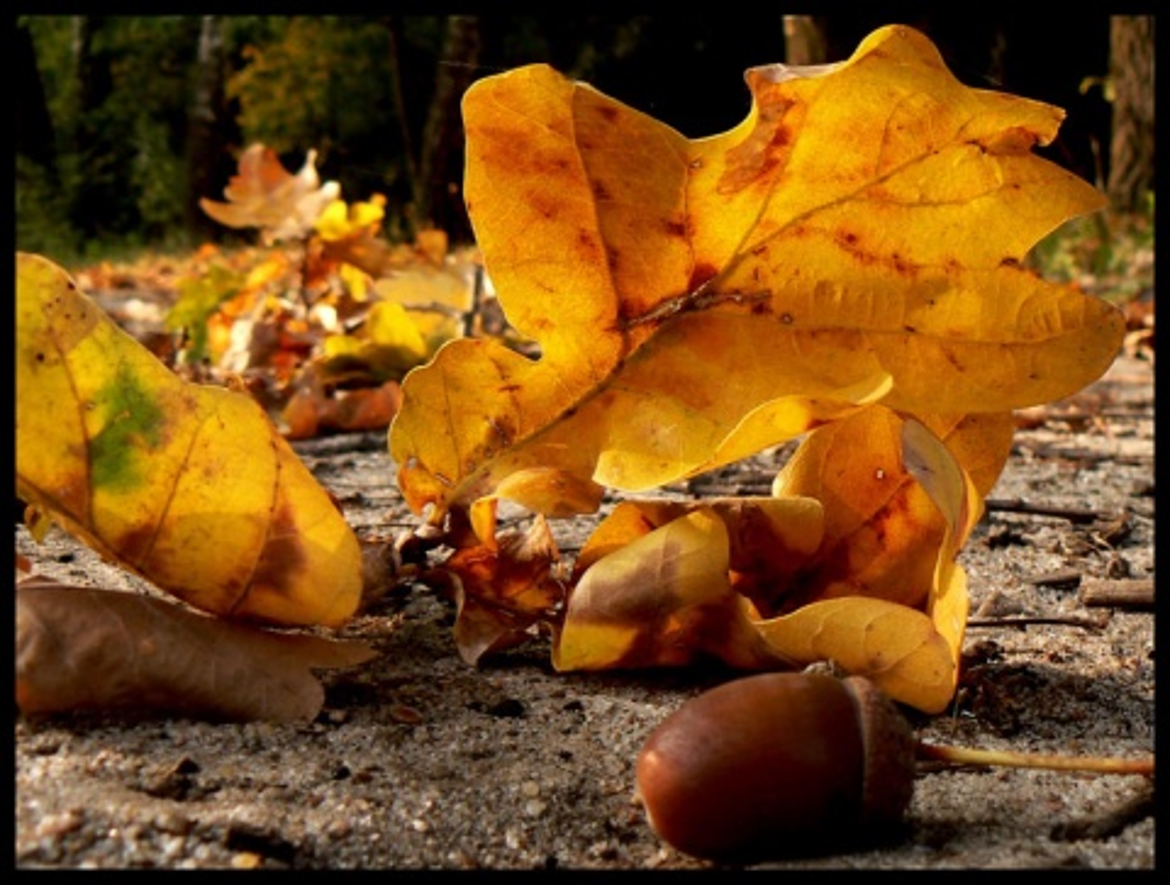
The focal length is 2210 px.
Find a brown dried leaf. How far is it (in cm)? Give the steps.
Pixel: (162, 659)
Edge pixels: (18, 639), (369, 659)
Size in pixels = √((369 - 18)² + (659 - 639)²) = 352 px
Physical size ≈ 3.6 cm
Distance from the camera = focal length · physical size / size in pixels = 2210 · 3.6 / 352 = 22.6 cm
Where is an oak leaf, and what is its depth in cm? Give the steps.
Pixel: (756, 357)
Edge pixels: (427, 518), (1093, 188)
Size in pixels = √((1093 - 427)² + (518 - 188)²) = 743 px
Physical size ≈ 8.3 cm
Distance from the camera = focal length · physical size / size in pixels = 2210 · 8.3 / 743 = 24.7 cm
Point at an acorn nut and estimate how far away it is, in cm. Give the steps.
Pixel: (778, 769)
Edge pixels: (639, 788), (915, 749)
Size in pixels = √((915 - 639)² + (788 - 749)²) = 279 px
Physical size ≈ 2.6 cm
Distance from the camera = focal length · physical size / size in pixels = 2210 · 2.6 / 279 = 20.6 cm
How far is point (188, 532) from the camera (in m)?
0.231
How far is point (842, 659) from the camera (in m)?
0.237
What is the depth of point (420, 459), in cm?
26.4
